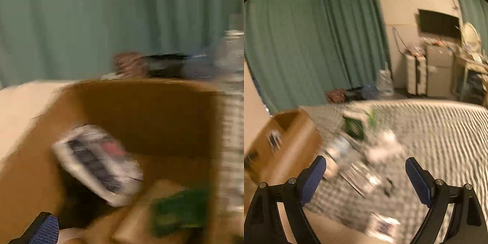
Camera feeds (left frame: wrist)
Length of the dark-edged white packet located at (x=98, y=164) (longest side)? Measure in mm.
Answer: 138 mm
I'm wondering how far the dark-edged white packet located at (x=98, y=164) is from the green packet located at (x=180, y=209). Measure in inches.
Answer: 5.0 in
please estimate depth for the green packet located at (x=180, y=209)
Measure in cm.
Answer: 30.0 cm
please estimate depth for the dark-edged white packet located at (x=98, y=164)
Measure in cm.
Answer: 31.3 cm
